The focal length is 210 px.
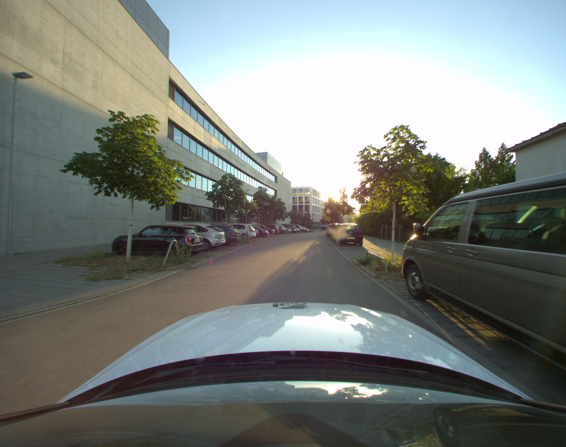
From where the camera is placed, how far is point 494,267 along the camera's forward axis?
2369 millimetres

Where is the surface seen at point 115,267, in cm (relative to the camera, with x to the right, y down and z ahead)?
(-548, 143, 676)

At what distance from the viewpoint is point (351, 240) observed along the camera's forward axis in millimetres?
13544

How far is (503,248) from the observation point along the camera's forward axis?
2277 mm

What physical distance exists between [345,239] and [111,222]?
14472mm

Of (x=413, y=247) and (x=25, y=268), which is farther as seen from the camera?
(x=25, y=268)

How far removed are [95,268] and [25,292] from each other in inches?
79.2

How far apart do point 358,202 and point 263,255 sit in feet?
15.9

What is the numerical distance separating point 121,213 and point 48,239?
160 inches

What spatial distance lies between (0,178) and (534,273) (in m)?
14.9

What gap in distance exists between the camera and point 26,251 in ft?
29.4

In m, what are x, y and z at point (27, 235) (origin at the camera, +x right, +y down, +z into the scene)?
(-11.01, 0.54, 8.98)

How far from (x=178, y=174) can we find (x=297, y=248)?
733 centimetres

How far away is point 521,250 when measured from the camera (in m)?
2.08

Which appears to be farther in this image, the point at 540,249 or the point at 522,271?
the point at 522,271

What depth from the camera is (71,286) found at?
499cm

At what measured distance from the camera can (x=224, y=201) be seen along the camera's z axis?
16688mm

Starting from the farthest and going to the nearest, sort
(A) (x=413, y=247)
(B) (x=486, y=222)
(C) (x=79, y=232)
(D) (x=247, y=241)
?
(D) (x=247, y=241) > (C) (x=79, y=232) > (A) (x=413, y=247) > (B) (x=486, y=222)

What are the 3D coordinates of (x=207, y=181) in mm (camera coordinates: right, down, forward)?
(-9418, -4733, 25128)

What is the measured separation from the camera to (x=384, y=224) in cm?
1929

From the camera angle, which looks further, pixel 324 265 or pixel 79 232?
pixel 79 232

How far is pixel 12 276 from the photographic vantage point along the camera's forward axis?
550 centimetres

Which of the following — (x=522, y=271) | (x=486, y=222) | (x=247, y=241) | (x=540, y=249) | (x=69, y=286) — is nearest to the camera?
(x=540, y=249)
